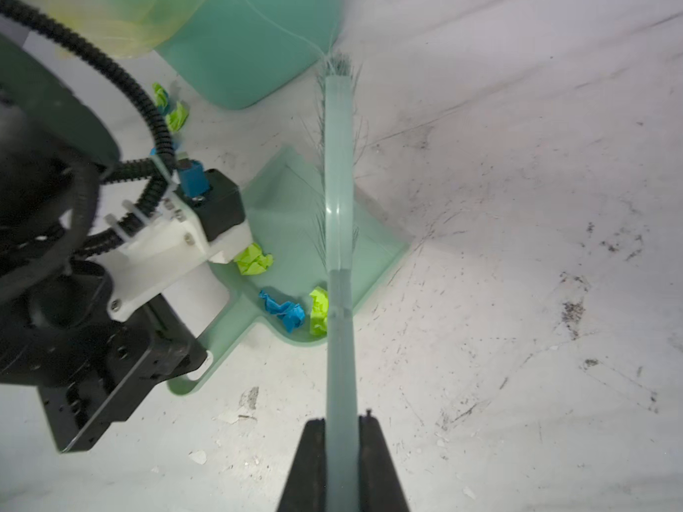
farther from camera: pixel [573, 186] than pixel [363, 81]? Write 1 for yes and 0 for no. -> 0
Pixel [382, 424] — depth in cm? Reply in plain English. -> About 28.3 centimeters from the camera.
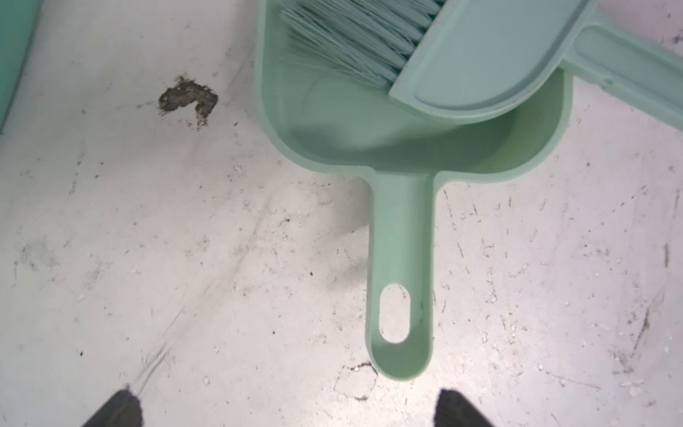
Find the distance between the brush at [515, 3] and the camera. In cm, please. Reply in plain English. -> 17.7 centimeters, roughly.
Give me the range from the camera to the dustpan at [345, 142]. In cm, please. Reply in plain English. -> Estimated at 20.0 centimeters.
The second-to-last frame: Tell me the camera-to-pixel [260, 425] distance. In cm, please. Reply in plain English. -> Maybe 30.4 centimeters.
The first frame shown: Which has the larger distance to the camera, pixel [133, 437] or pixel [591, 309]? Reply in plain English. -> I'd go with pixel [133, 437].
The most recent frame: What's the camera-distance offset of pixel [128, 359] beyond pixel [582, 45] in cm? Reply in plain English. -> Around 2.8 centimeters deeper.
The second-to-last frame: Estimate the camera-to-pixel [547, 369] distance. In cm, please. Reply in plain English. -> Depth: 26.5 centimeters.
